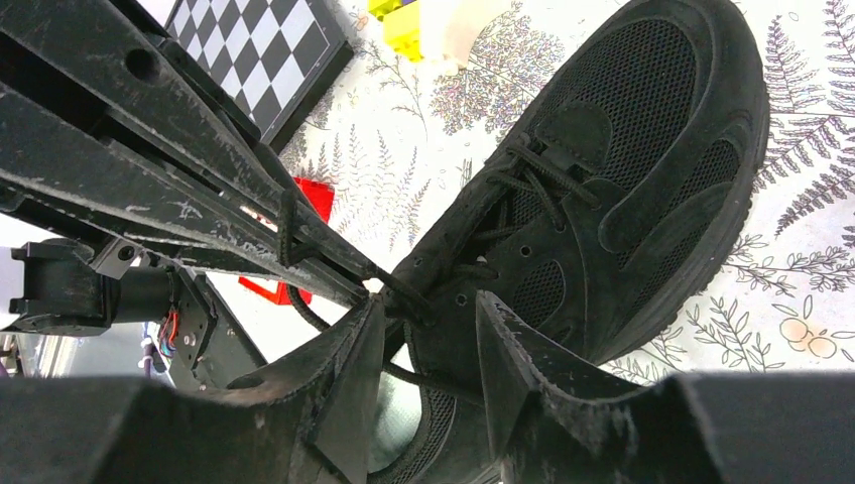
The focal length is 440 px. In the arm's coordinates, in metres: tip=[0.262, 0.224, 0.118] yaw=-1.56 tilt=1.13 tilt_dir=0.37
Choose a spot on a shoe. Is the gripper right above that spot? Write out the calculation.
Shoe: at (589, 229)
Going straight down, the gripper lands at: (455, 300)
Error right in the picture ≈ 0.041 m
Error up in the picture ≈ 0.026 m
Picture right, in the arm's axes = (cos(yaw), sin(yaw)) = (cos(-1.56), sin(-1.56)) = (0.011, -1.000)
Picture up, in the arm's axes = (-sin(yaw), cos(yaw)) = (1.000, 0.011)
Move = error right × picture right + error up × picture up = 0.041 × (0.011, -1.000) + 0.026 × (1.000, 0.011) = (0.026, -0.041) m
Goal = tip + move = (0.262, 0.224) + (0.026, -0.041) = (0.288, 0.183) m
Distance to move = √(0.026² + (-0.041)²) = 0.049 m
Lined up (within 0.02 m)? 0.049 ≥ 0.02, so no
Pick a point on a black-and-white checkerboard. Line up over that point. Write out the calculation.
Black-and-white checkerboard: at (262, 42)
Going straight down, the gripper lands at: (455, 300)
Error right in the picture ≈ -0.263 m
Error up in the picture ≈ 0.244 m
Picture right, in the arm's axes = (cos(yaw), sin(yaw)) = (cos(-1.56), sin(-1.56)) = (0.011, -1.000)
Picture up, in the arm's axes = (-sin(yaw), cos(yaw)) = (1.000, 0.011)
Move = error right × picture right + error up × picture up = -0.263 × (0.011, -1.000) + 0.244 × (1.000, 0.011) = (0.241, 0.266) m
Goal = tip + move = (0.262, 0.224) + (0.241, 0.266) = (0.503, 0.490) m
Distance to move = √(0.241² + 0.266²) = 0.359 m
Lined up already (within 0.02 m)? 0.359 ≥ 0.02, so no
